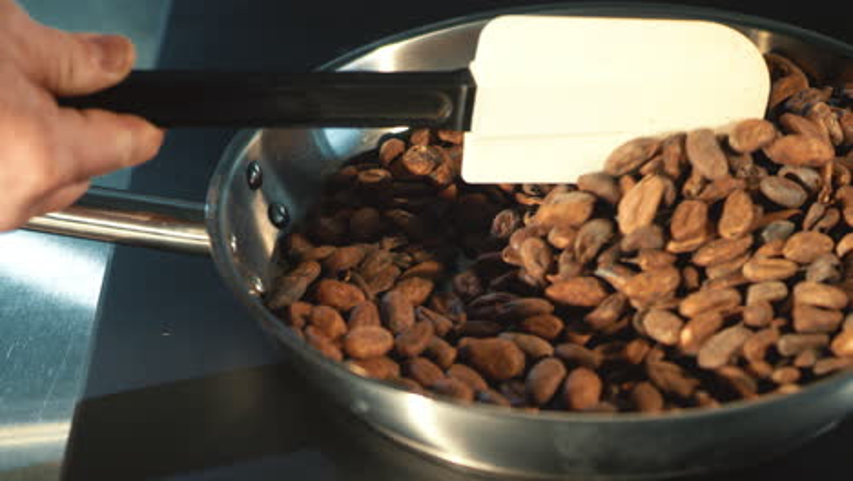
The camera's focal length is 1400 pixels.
Tell me the distance from the camera to the pan handle at column 130, row 221.
=> approx. 542 mm
What is the Euclidean distance between the roasted cocoa bean at column 494, row 358 and the spatula at column 498, row 99?
=> approx. 106 mm
the depth at the black spatula handle at column 290, row 99?
=> approx. 502 mm
Say which is more distant from the camera: point column 22, row 148 or point column 179, row 379.
=> point column 179, row 379
Based on this photo, what's the distance between the pan handle at column 130, row 221 and the black spatula handle at column 290, row 99?
=> approx. 89 mm
the depth at the spatula?
=> approx. 554 mm
